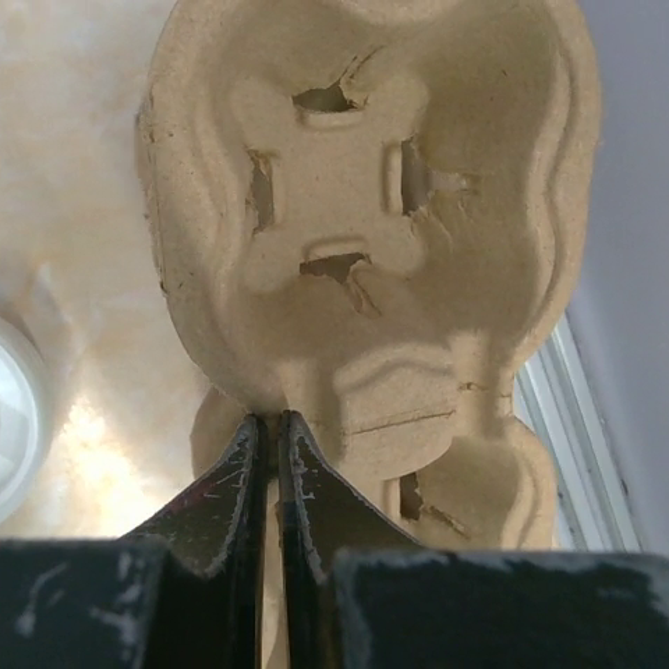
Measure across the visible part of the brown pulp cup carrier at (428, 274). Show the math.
Physical span: about 9.7 cm
Edges: (159, 274), (577, 274)
Span in pixels = 577 - 159 = 418 px
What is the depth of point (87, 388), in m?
0.264
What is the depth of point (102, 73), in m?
0.244
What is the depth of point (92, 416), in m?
0.266
